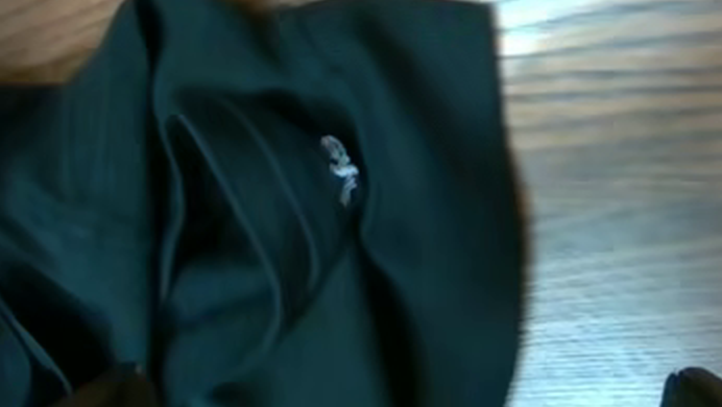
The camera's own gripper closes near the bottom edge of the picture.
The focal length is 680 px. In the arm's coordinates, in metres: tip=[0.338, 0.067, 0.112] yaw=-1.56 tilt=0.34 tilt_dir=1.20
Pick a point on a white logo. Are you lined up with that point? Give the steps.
White logo: at (341, 165)
Going straight down, the gripper lands at: (533, 153)
Gap right in the picture ≈ -0.052 m
Gap up in the picture ≈ -0.001 m
Picture right, in the arm's axes = (cos(yaw), sin(yaw)) = (cos(-1.56), sin(-1.56)) = (0.011, -1.000)
Picture up, in the arm's axes = (-sin(yaw), cos(yaw)) = (1.000, 0.011)
Move = gap right · picture right + gap up · picture up = -0.052 · (0.011, -1.000) + (-0.001) · (1.000, 0.011) = (-0.002, 0.052) m
New position = tip + move = (0.338, 0.067) + (-0.002, 0.052) = (0.336, 0.119) m
Length of the move = √((-0.002)² + 0.052²) = 0.052 m
Lined up (within 0.02 m)? 0.052 ≥ 0.02, so no
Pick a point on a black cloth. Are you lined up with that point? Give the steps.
Black cloth: at (101, 251)
Going straight down, the gripper lands at: (533, 153)
Gap right in the picture ≈ -0.129 m
Gap up in the picture ≈ -0.035 m
Picture right, in the arm's axes = (cos(yaw), sin(yaw)) = (cos(-1.56), sin(-1.56)) = (0.011, -1.000)
Picture up, in the arm's axes = (-sin(yaw), cos(yaw)) = (1.000, 0.011)
Move = gap right · picture right + gap up · picture up = -0.129 · (0.011, -1.000) + (-0.035) · (1.000, 0.011) = (-0.036, 0.129) m
New position = tip + move = (0.338, 0.067) + (-0.036, 0.129) = (0.302, 0.196) m
Length of the move = √((-0.036)² + 0.129²) = 0.134 m
Lined up (within 0.02 m)? 0.134 ≥ 0.02, so no
